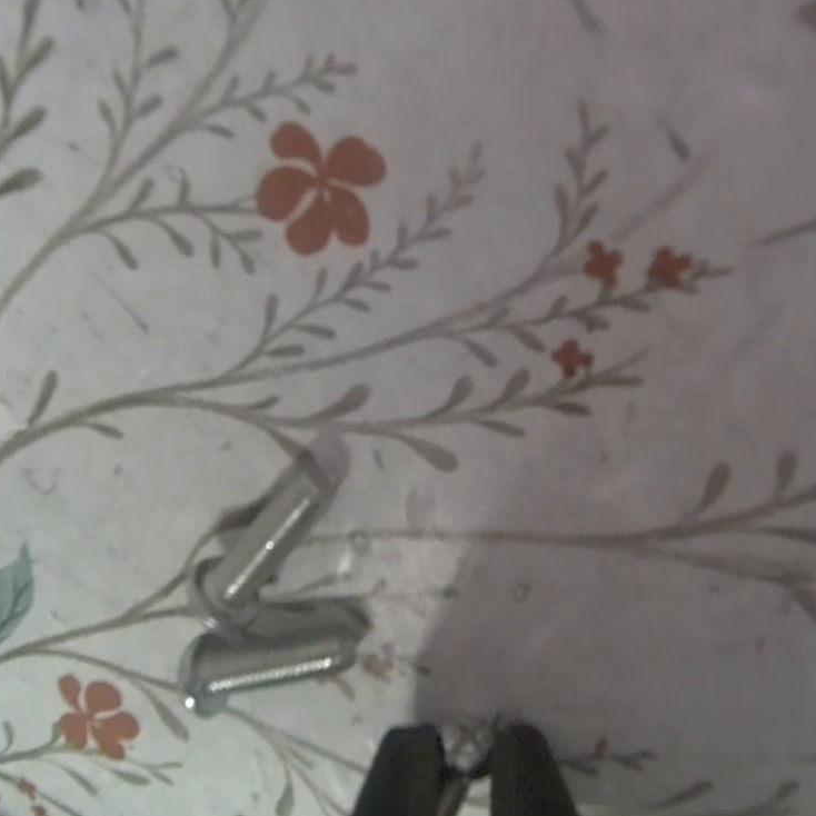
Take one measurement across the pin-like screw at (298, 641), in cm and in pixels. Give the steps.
True size ≈ 2.6 cm
Opposite edges: (179, 683), (365, 618)
Size in the image = √((365 - 179)² + (683 - 618)²) = 197 px
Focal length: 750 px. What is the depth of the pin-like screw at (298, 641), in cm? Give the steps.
Depth = focal length · true size / size in the image = 750 · 2.6 / 197 = 9.9 cm
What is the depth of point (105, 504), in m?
0.104
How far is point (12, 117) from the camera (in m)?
0.089
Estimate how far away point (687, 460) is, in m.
0.080
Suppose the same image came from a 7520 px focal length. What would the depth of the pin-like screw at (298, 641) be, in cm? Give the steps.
Depth = focal length · true size / size in the image = 7520 · 2.6 / 197 = 99.2 cm
